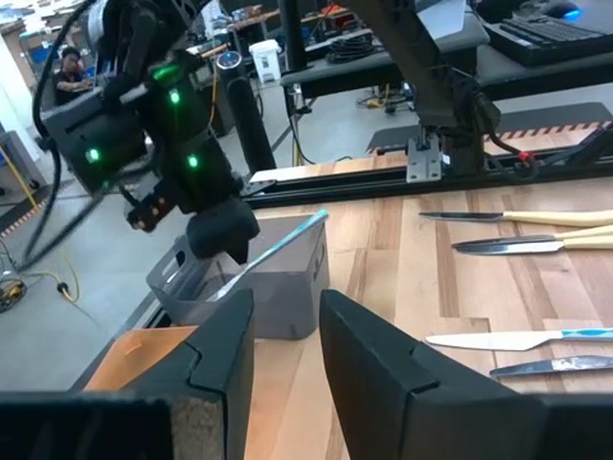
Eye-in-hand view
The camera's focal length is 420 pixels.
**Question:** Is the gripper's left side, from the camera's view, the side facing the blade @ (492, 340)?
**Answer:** No.

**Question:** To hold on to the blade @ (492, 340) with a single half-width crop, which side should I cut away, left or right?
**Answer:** Left.

